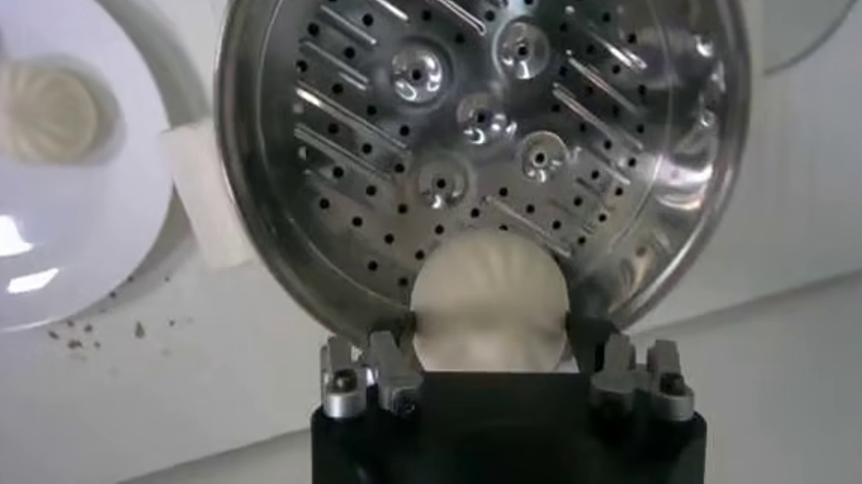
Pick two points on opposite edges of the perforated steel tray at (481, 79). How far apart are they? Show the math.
True span ≈ 29.5 cm
Edges: (219, 134), (745, 134)
Apparent span = 745 − 219 = 526 px
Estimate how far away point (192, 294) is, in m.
0.47
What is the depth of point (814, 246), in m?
0.62
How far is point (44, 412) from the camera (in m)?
0.47
